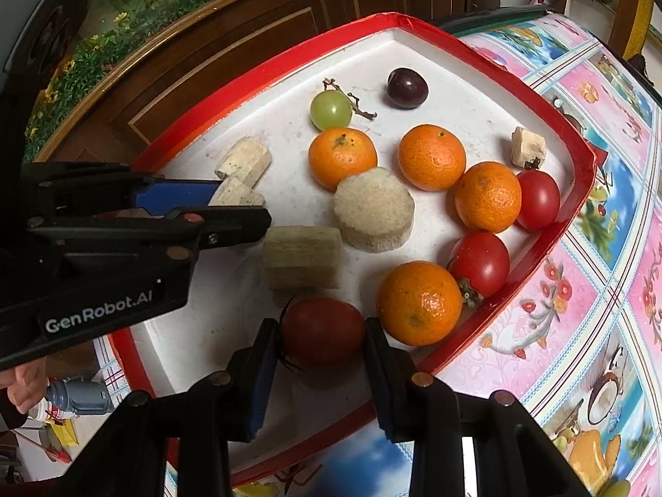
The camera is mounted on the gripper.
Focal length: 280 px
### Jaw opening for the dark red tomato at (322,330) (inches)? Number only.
1.3

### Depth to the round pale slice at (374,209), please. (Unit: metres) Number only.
0.113

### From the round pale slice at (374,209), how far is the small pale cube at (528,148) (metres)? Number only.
0.102

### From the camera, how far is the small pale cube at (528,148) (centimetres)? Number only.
11.5

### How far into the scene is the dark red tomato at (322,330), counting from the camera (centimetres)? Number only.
10.1

